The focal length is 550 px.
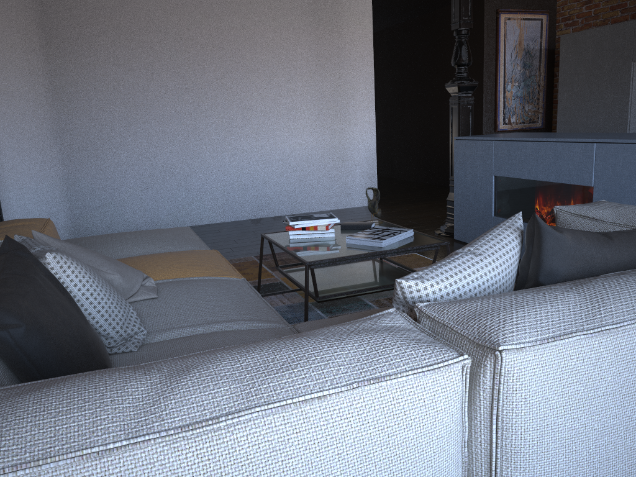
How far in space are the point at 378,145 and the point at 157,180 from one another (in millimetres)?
4944

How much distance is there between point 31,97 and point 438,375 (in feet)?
17.5

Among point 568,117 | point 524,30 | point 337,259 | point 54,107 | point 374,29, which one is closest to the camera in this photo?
point 337,259

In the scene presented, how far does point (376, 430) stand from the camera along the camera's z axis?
2.72 feet

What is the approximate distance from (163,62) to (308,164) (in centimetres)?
185

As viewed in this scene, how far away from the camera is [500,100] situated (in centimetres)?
691

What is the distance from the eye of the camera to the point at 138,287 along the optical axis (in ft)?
6.62

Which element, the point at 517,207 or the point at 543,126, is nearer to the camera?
the point at 517,207

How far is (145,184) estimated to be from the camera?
5.61 meters

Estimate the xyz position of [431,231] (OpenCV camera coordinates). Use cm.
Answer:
(102, -10, 494)

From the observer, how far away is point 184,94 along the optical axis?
18.3 ft

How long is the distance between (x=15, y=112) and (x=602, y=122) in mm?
5810

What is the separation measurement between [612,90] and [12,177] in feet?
19.5

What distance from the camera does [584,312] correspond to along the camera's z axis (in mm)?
1039

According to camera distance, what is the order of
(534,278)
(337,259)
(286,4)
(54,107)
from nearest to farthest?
(534,278) < (337,259) < (54,107) < (286,4)

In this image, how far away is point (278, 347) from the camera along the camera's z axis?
3.00 ft

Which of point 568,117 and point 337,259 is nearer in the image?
point 337,259

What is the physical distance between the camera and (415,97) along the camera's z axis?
27.4 ft

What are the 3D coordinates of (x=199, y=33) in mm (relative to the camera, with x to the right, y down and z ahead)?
(-1194, -2097, 5531)

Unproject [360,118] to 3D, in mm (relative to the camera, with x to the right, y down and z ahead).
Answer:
(489, -1415, 6329)

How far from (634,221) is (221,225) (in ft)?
14.6

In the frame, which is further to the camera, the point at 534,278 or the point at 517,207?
the point at 517,207

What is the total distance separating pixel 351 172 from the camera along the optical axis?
6410mm
